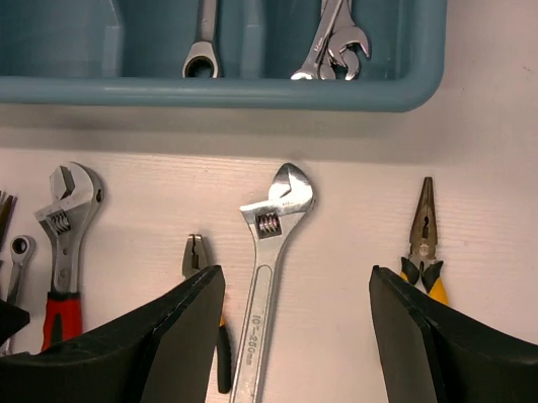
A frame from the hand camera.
If the end effector travels 0.3 meters straight along where it's pointed, does it stop short of the silver spanner at (272, 220)?
No.

Does the TCP fall short of the teal tray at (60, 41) after 0.6 meters along its heading?
No.

Robot self-check: advance 0.3 meters in gripper direction; still short of the silver adjustable wrench at (76, 185)?
No.

can u tell if the teal tray is left or right of gripper
left

Left/right offset of the yellow pliers at (420, 263) with respect to the end effector? In metres, please. Digits only. Count right as positive.
0.103

How far must I translate sideways so my jaws align with the silver adjustable wrench at (76, 185)? In metres, please. Digits only. Count right as positive.
-0.204

